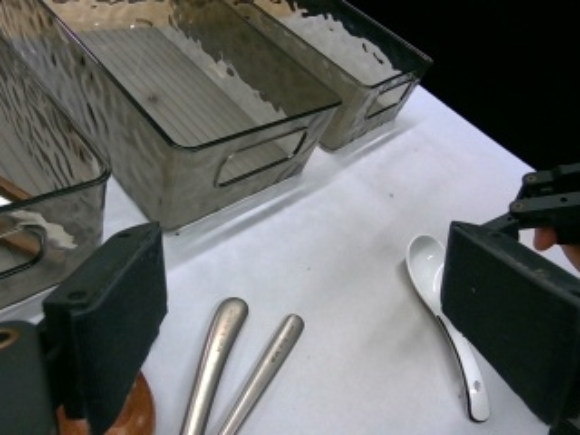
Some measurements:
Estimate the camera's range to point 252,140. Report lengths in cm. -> 24.4 centimetres.
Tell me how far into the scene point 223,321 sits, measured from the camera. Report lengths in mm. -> 230 millimetres.
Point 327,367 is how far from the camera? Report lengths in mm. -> 241 millimetres.
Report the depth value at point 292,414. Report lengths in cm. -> 21.6 centimetres.
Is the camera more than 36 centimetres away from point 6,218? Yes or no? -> No.
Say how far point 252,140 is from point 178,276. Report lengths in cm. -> 9.7 centimetres.
